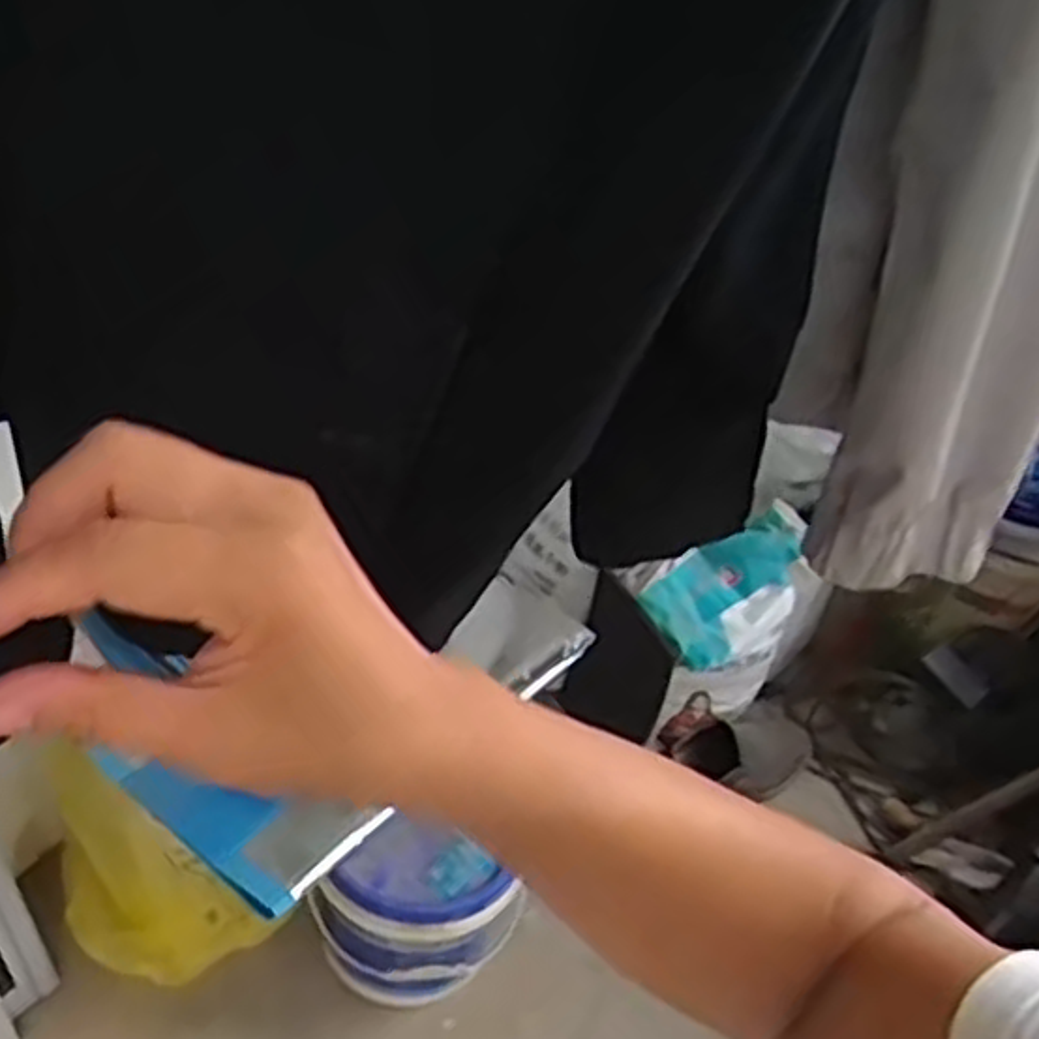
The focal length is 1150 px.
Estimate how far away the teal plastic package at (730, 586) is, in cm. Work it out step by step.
Opposite edges: (644, 613), (805, 524)
Physical size ≈ 26.7 cm
Size in pixels = √((805 − 644)² + (613 − 524)²) = 184 px
Distance from the camera = focal length × physical size ÷ size in pixels = 1150 × 26.7 ÷ 184 = 166.9 cm
